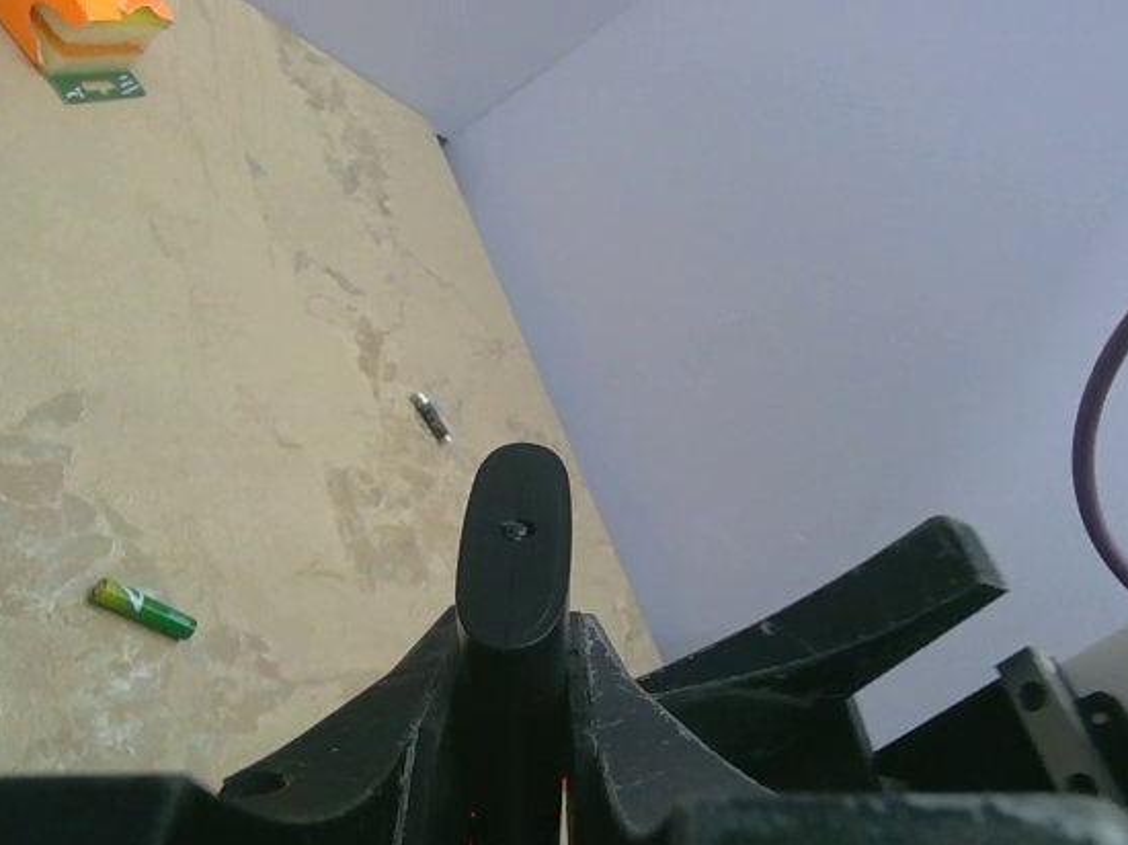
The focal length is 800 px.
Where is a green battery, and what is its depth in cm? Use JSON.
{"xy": [128, 601], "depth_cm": 32.3}
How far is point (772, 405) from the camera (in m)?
0.786
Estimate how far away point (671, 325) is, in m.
0.824
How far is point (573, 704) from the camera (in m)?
0.110
